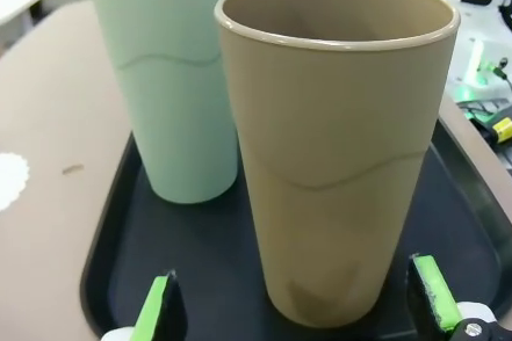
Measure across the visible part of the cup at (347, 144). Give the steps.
True span ≈ 7.0 cm
Opposite edges: (244, 164), (432, 129)
Span in the image = √((432 - 244)² + (164 - 129)²) = 191 px
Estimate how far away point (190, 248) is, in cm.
25.4
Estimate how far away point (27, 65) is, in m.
0.533
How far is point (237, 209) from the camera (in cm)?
28.2
